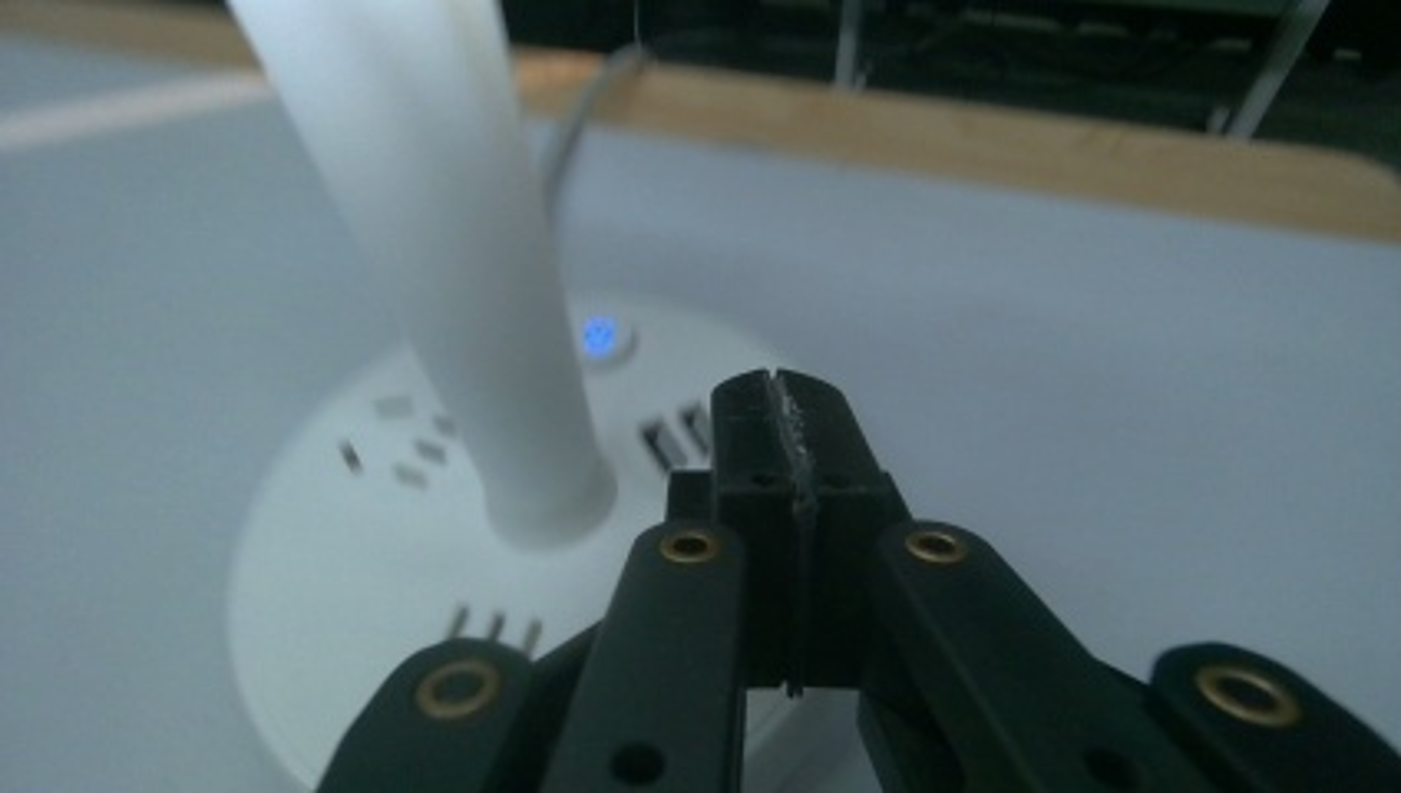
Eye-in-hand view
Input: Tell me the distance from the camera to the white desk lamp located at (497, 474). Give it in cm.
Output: 11.4 cm
